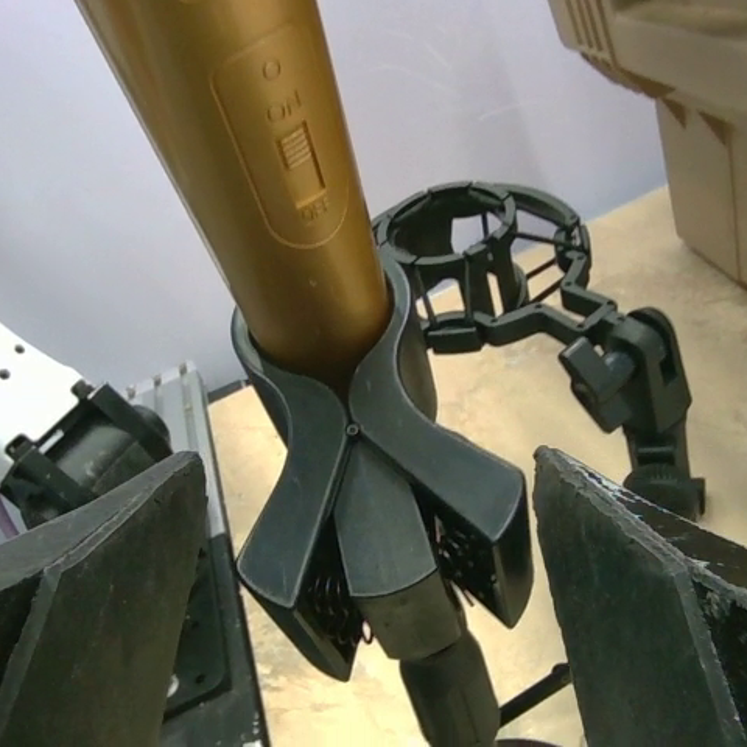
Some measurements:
Operator: Compute the distance between the fingertips and the gold microphone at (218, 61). Give it in inches. Format: JSON
Robot: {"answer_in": 3.6}
